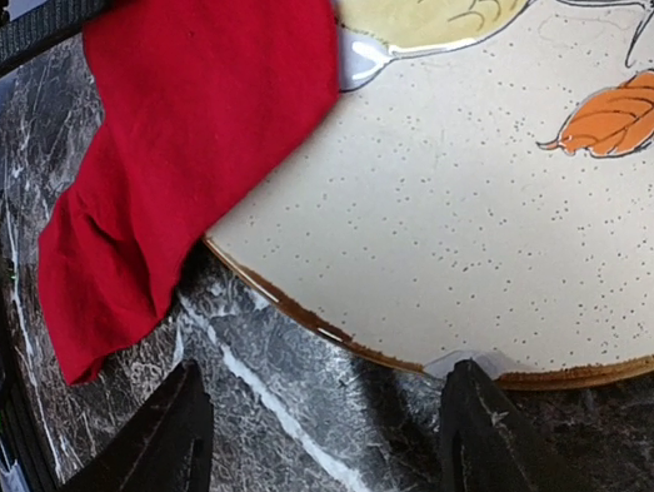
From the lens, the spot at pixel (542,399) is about 0.086 meters away.
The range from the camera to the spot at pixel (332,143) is 0.100 meters.
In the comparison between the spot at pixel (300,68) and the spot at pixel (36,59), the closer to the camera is the spot at pixel (300,68).
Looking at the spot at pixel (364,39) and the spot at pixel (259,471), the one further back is the spot at pixel (259,471).
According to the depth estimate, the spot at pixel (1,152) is 0.307 meters from the camera.
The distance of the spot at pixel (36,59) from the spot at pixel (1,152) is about 0.092 meters.
